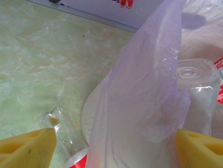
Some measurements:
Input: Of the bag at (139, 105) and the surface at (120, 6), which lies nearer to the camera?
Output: The bag at (139, 105) is nearer the lens.
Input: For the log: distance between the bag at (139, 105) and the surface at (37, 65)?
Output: Straight line: 323 millimeters.
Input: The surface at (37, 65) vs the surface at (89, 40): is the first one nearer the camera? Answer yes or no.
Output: yes
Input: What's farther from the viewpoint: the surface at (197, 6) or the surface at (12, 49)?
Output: The surface at (12, 49), I'd say.
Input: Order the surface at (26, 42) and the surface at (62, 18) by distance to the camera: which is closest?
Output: That would be the surface at (26, 42).
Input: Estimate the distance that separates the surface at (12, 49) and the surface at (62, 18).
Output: 163 millimeters
